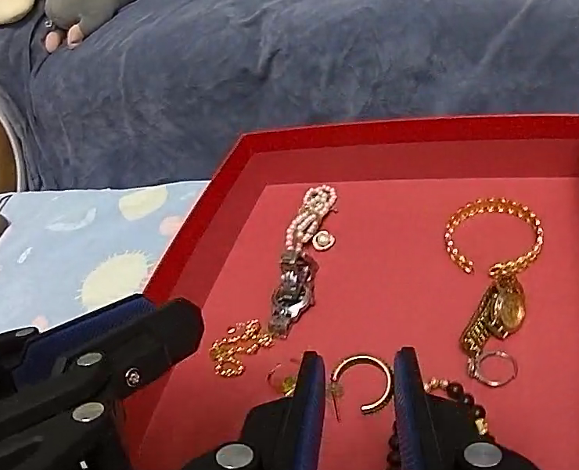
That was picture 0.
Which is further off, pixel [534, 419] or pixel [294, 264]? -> Pixel [294, 264] is further away.
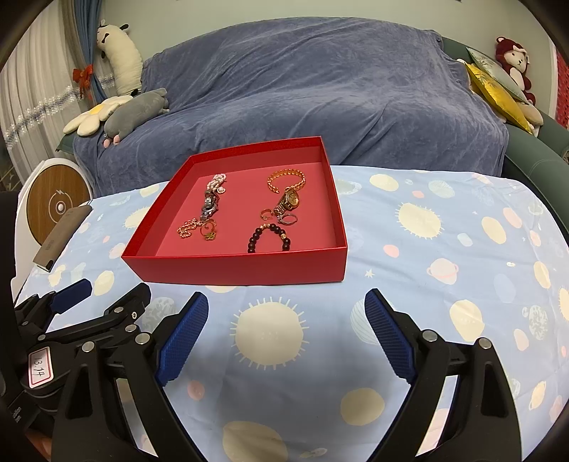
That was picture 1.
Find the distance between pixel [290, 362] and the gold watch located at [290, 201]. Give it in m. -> Best guess: 0.191m.
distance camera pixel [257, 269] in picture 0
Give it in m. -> Depth: 0.312m.
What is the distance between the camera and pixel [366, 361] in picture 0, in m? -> I'd say 0.238m.
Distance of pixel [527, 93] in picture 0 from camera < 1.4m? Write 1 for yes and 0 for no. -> 1
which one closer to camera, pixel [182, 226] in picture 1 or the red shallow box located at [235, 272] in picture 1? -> Closer: the red shallow box located at [235, 272] in picture 1
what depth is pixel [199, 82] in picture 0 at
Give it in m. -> Estimated at 0.834m.
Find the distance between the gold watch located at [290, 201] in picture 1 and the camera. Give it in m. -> Maybe 0.279m.
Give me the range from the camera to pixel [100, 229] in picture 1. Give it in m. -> 0.325m or so.
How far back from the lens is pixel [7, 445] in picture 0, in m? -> 0.076m, roughly.
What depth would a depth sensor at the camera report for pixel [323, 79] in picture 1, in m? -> The depth is 0.854m.
